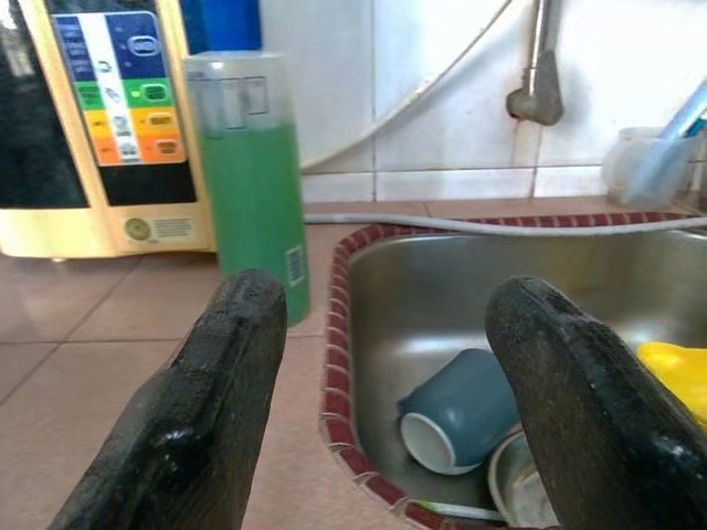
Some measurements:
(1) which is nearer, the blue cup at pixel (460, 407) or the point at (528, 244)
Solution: the blue cup at pixel (460, 407)
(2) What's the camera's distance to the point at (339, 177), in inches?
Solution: 19.9 in
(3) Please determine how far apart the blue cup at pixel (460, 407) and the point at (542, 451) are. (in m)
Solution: 0.285 m
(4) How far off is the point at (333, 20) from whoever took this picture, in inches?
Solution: 17.2 in
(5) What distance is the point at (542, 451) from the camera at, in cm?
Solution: 8.1 cm
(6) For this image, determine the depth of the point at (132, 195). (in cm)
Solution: 33.4 cm
